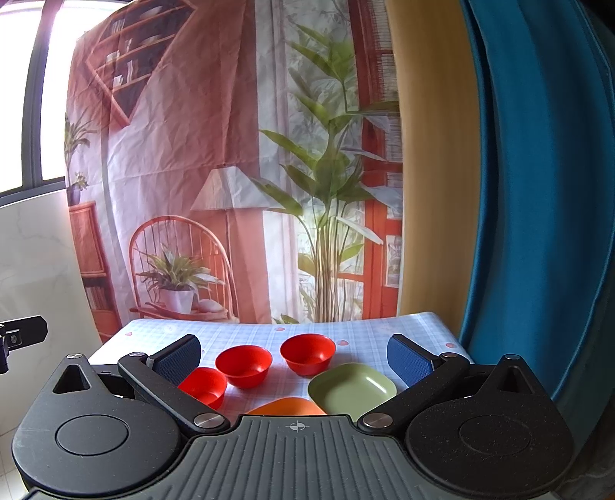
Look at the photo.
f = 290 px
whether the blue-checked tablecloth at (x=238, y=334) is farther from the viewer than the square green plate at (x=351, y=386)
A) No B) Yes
B
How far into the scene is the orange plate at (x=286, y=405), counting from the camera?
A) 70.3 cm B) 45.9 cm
B
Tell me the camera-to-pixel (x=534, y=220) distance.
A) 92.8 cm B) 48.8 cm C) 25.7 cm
B
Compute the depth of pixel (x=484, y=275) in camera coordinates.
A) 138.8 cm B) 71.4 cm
B
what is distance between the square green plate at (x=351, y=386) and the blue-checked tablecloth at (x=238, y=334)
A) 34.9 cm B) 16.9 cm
A
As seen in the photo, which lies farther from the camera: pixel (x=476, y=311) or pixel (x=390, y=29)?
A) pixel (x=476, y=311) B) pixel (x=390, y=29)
A
